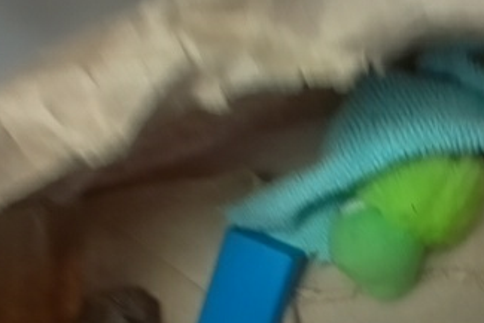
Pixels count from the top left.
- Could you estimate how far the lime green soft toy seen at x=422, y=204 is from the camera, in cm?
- Depth: 18.4 cm.
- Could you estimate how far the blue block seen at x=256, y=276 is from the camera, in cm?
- Depth: 23.1 cm.
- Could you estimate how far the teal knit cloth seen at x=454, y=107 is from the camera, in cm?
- Depth: 16.4 cm.
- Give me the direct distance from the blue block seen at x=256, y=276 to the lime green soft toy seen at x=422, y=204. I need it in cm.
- roughly 8.6 cm
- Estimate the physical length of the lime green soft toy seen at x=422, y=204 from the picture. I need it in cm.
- Around 6.5 cm long.
